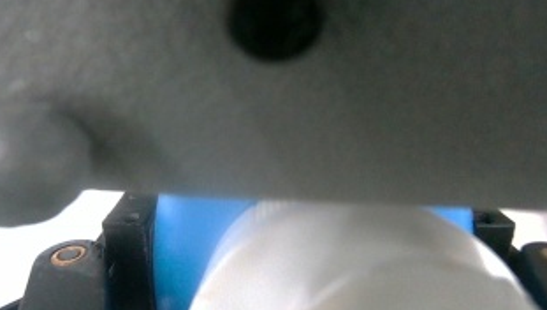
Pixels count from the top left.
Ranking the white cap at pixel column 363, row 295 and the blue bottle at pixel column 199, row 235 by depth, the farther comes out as the blue bottle.
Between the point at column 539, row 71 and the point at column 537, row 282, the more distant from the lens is the point at column 537, row 282.
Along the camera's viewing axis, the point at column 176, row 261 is 83 millimetres out.
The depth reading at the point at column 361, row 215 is 64 millimetres.
